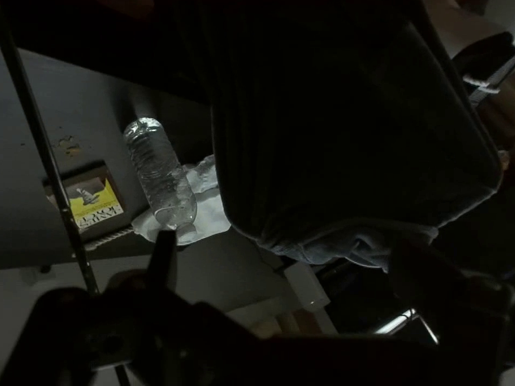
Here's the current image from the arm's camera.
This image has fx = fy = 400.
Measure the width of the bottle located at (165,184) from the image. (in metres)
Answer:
About 0.061 metres
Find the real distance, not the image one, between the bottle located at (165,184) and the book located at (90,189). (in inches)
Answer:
About 7.1 inches
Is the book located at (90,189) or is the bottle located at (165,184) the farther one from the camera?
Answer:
The book
